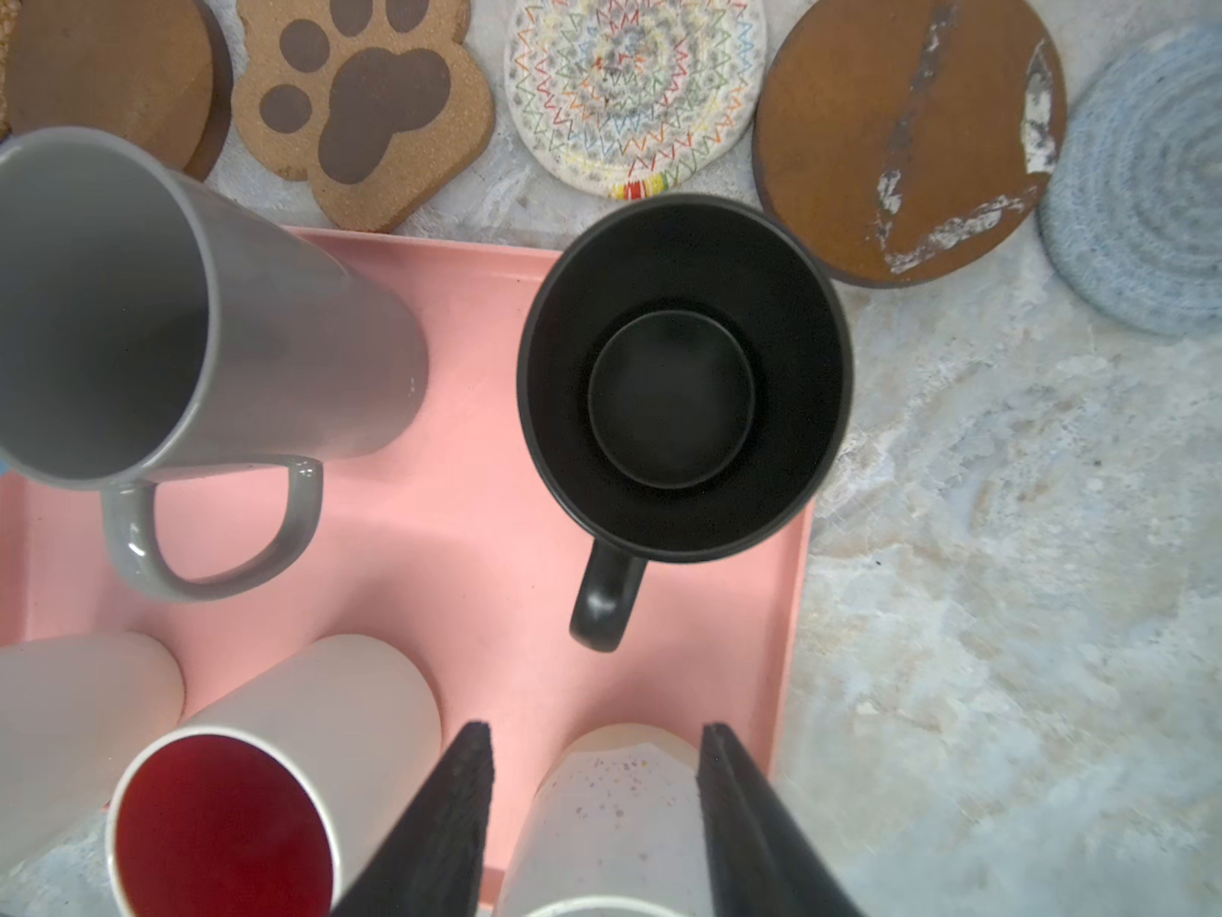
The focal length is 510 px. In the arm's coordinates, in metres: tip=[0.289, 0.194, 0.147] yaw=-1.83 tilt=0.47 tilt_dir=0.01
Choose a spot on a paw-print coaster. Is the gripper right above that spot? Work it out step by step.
Paw-print coaster: pixel (361, 100)
Spot straight below the gripper: (614, 639)
Error right in the picture ≈ -0.116 m
Error up in the picture ≈ 0.195 m
Picture right, in the arm's axes = (cos(yaw), sin(yaw)) = (cos(-1.83), sin(-1.83)) = (-0.256, -0.967)
Picture up, in the arm's axes = (-sin(yaw), cos(yaw)) = (0.967, -0.256)
Move = error right × picture right + error up × picture up = -0.116 × (-0.256, -0.967) + 0.195 × (0.967, -0.256) = (0.218, 0.062) m
New position = tip + move = (0.289, 0.194) + (0.218, 0.062) = (0.507, 0.256) m
Length of the move = √(0.218² + 0.062²) = 0.227 m
Lined up (within 0.02 m)? 0.227 ≥ 0.02, so no
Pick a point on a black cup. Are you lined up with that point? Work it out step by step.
Black cup: pixel (687, 354)
Spot straight below the gripper: (614, 639)
Error right in the picture ≈ 0.024 m
Error up in the picture ≈ 0.088 m
Picture right, in the arm's axes = (cos(yaw), sin(yaw)) = (cos(-1.83), sin(-1.83)) = (-0.256, -0.967)
Picture up, in the arm's axes = (-sin(yaw), cos(yaw)) = (0.967, -0.256)
Move = error right × picture right + error up × picture up = 0.024 × (-0.256, -0.967) + 0.088 × (0.967, -0.256) = (0.079, -0.046) m
New position = tip + move = (0.289, 0.194) + (0.079, -0.046) = (0.368, 0.148) m
Length of the move = √(0.079² + (-0.046)²) = 0.091 m
Lined up (within 0.02 m)? 0.091 ≥ 0.02, so no
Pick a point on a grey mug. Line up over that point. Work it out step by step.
Grey mug: pixel (71, 354)
Spot straight below the gripper: (614, 639)
Error right in the picture ≈ -0.157 m
Error up in the picture ≈ 0.078 m
Picture right, in the arm's axes = (cos(yaw), sin(yaw)) = (cos(-1.83), sin(-1.83)) = (-0.256, -0.967)
Picture up, in the arm's axes = (-sin(yaw), cos(yaw)) = (0.967, -0.256)
Move = error right × picture right + error up × picture up = -0.157 × (-0.256, -0.967) + 0.078 × (0.967, -0.256) = (0.116, 0.132) m
New position = tip + move = (0.289, 0.194) + (0.116, 0.132) = (0.405, 0.326) m
Length of the move = √(0.116² + 0.132²) = 0.176 m
Already lined up (within 0.02 m)? 0.176 ≥ 0.02, so no
